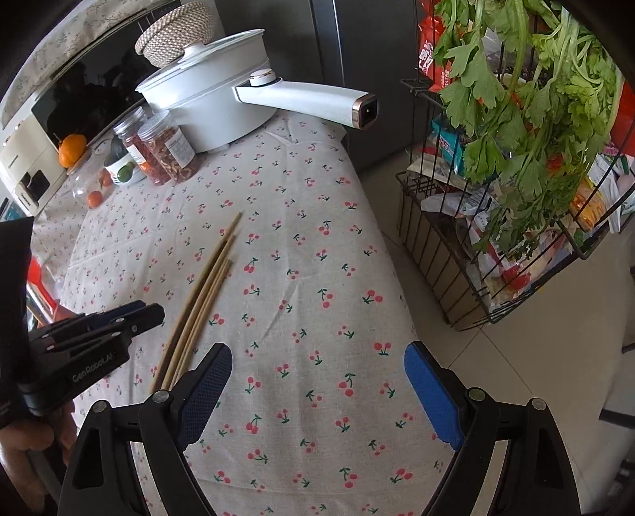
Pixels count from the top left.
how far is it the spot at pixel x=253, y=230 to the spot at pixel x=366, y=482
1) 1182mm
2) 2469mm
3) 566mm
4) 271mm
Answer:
4) 271mm
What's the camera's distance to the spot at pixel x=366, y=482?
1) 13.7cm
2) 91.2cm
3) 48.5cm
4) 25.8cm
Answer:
1) 13.7cm
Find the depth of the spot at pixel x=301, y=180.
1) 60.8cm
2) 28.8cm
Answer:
2) 28.8cm
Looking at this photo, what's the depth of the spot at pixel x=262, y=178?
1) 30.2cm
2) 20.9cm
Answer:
1) 30.2cm
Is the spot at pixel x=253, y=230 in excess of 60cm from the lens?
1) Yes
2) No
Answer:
2) No
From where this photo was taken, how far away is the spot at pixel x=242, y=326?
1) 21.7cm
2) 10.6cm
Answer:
1) 21.7cm
